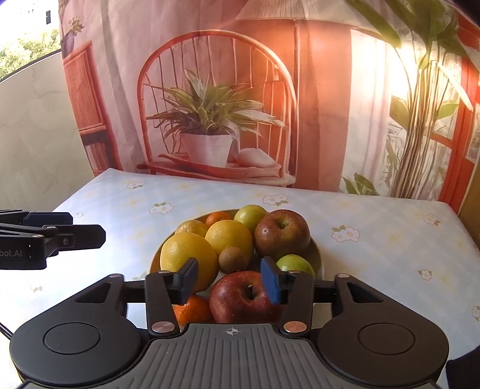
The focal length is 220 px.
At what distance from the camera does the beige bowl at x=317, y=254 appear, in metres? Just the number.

0.237

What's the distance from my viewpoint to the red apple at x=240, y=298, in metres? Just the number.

0.167

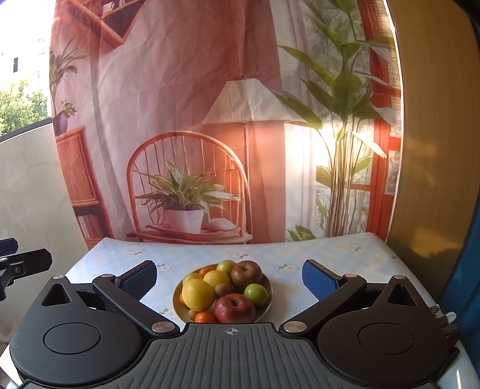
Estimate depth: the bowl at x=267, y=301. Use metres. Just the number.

0.382

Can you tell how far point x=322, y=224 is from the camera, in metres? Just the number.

0.681

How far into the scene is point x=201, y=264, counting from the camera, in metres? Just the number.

0.548

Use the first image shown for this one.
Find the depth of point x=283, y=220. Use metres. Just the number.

0.240

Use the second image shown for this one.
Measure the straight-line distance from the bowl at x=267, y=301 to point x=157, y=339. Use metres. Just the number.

0.367

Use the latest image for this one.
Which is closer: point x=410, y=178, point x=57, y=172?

point x=410, y=178

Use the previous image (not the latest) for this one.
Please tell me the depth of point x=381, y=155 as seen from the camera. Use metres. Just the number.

0.402

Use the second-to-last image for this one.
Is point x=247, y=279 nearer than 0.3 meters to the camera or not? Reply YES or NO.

YES.

